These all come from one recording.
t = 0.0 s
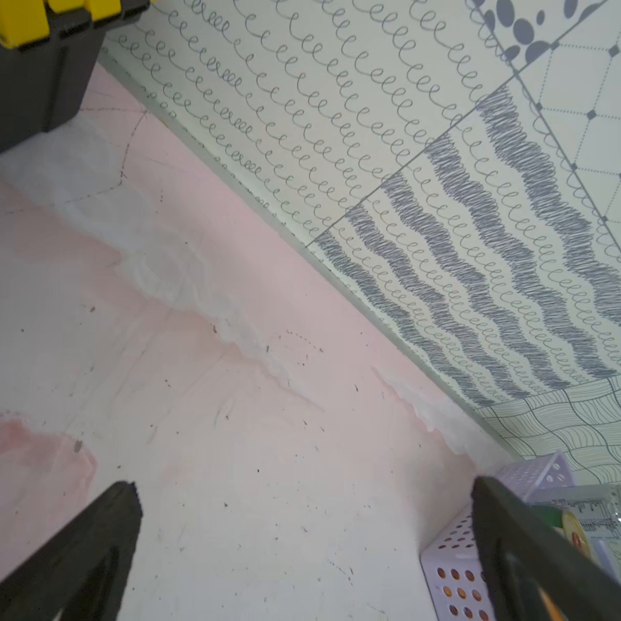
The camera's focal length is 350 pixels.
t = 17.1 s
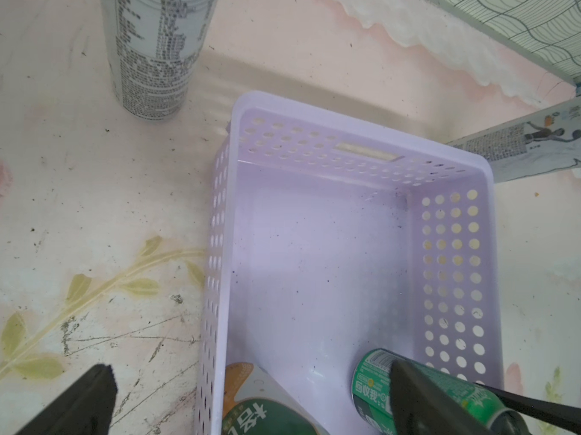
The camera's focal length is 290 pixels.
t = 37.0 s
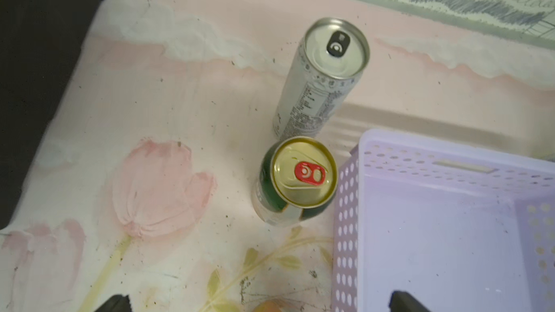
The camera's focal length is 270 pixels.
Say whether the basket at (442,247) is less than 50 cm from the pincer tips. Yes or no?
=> Yes
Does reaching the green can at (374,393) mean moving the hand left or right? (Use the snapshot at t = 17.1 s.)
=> right
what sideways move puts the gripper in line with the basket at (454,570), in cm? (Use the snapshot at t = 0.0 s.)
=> 14.5 to the right
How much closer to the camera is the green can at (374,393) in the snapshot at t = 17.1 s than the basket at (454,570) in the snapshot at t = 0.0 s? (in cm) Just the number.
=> 8.6
